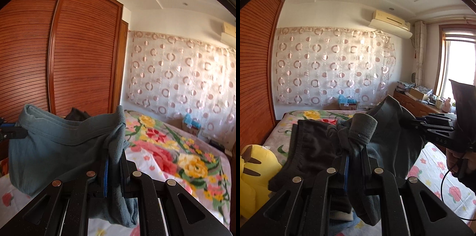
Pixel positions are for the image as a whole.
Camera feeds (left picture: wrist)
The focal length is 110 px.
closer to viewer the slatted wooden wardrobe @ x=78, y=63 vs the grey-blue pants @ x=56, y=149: grey-blue pants
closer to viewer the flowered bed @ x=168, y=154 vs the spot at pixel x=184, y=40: flowered bed @ x=168, y=154
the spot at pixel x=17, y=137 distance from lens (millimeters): 99
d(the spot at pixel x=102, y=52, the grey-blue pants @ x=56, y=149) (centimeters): 104.1
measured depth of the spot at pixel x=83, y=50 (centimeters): 77.1
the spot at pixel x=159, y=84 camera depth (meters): 1.756
